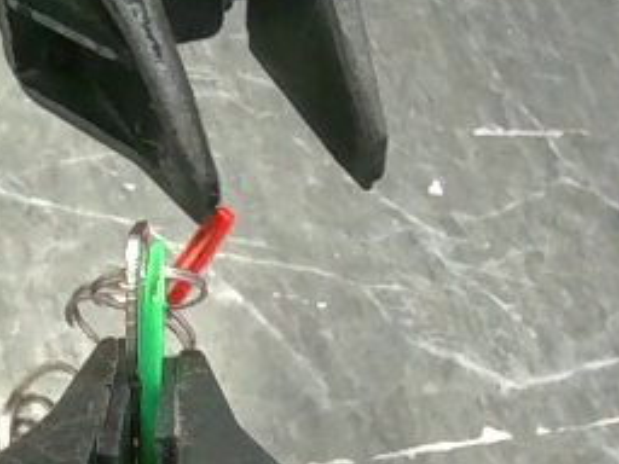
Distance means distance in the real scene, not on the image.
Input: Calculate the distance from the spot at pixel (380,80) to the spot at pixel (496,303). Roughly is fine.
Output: 0.19 metres
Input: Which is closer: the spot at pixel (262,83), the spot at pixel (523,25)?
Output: the spot at pixel (262,83)
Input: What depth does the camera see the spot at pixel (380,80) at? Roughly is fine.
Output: 0.72 metres
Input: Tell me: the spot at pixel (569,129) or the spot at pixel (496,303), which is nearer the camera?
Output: the spot at pixel (496,303)
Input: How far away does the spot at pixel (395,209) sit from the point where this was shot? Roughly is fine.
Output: 0.67 metres
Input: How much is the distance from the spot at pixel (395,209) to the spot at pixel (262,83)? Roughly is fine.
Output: 0.13 metres
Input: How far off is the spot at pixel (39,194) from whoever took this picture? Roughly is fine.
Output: 0.58 metres
